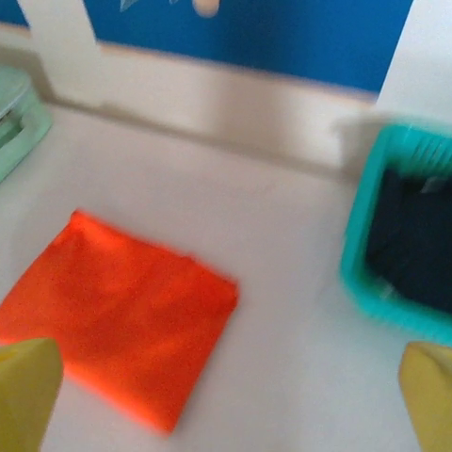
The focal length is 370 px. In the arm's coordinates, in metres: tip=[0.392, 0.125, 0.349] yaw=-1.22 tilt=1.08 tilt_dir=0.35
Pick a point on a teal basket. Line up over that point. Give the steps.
Teal basket: pixel (356, 265)
Going straight down, the gripper lands: below the image
Error right in the image ≈ 0.128 m
Error up in the image ≈ 0.160 m
Image right, in the arm's axes = (cos(yaw), sin(yaw)) = (cos(-1.22), sin(-1.22)) = (0.344, -0.939)
Image up, in the arm's axes = (-sin(yaw), cos(yaw)) = (0.939, 0.344)
Move = error right × image right + error up × image up = 0.128 × (0.344, -0.939) + 0.160 × (0.939, 0.344) = (0.194, -0.065) m
Goal = tip + move = (0.392, 0.125) + (0.194, -0.065) = (0.586, 0.060) m
Distance to move = √(0.194² + (-0.065)²) = 0.205 m
Already lined up (within 0.02 m)? 0.205 ≥ 0.02, so no
